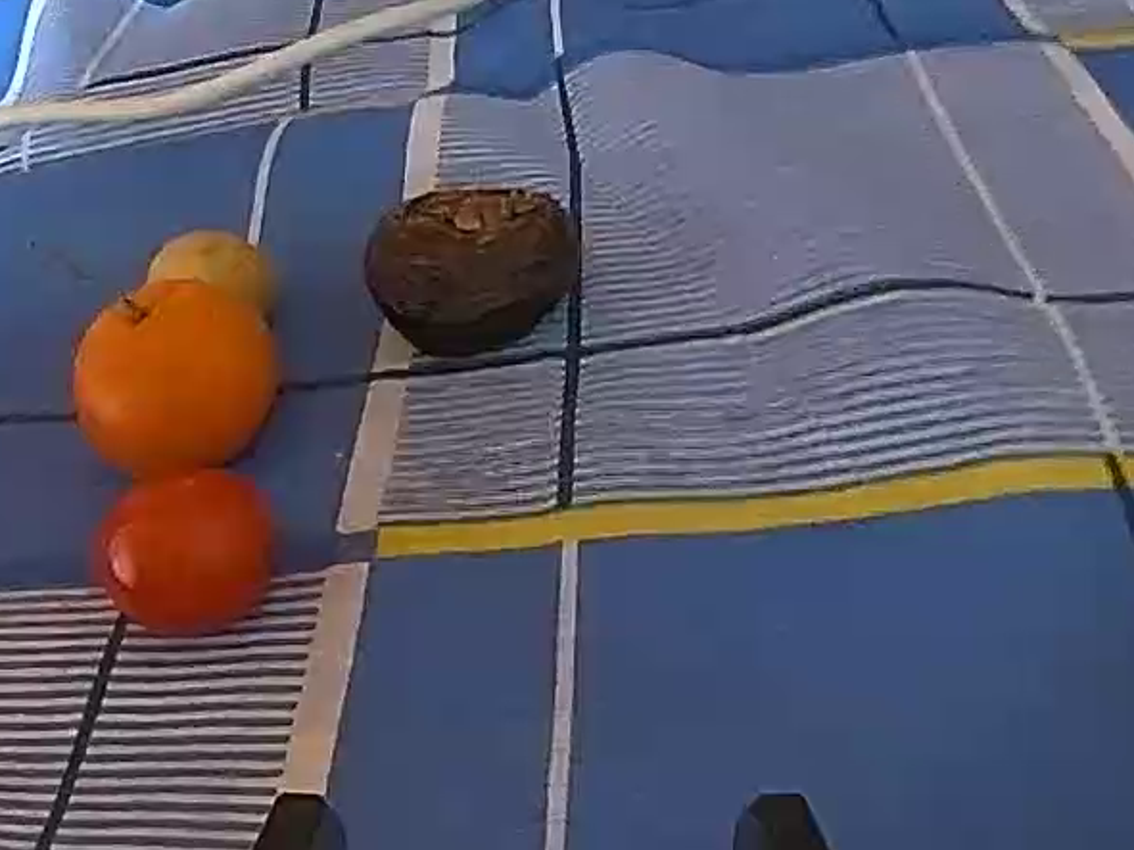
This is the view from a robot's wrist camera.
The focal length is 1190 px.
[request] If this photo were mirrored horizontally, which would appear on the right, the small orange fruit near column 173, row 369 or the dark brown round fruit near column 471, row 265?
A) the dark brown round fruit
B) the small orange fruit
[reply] B
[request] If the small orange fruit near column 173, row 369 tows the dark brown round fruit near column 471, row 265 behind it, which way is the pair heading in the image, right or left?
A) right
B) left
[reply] B
